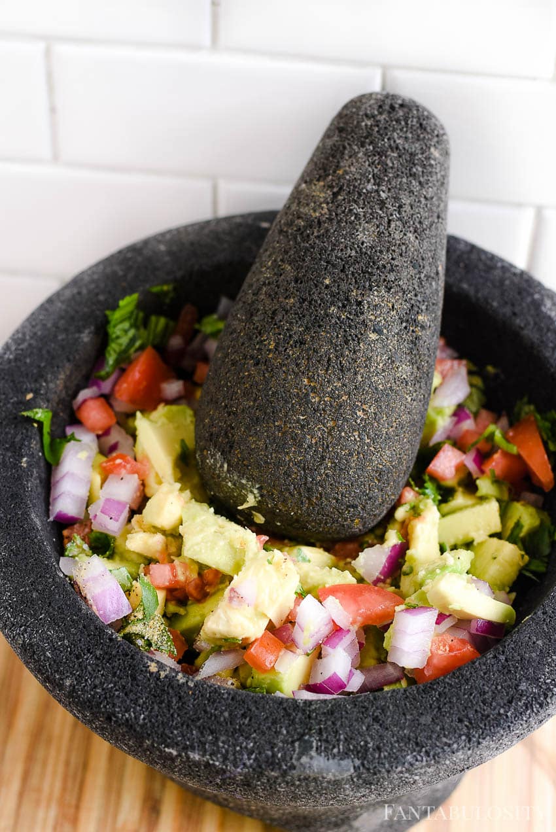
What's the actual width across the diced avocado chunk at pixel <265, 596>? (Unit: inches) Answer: 0.8
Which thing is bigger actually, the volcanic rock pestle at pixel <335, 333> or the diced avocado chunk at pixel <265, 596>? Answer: volcanic rock pestle
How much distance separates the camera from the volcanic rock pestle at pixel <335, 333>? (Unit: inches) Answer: 16.7
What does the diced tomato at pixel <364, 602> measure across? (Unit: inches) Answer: 0.6
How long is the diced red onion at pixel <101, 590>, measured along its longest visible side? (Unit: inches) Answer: 0.9
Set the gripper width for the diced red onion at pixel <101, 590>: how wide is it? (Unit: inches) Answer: 0.5
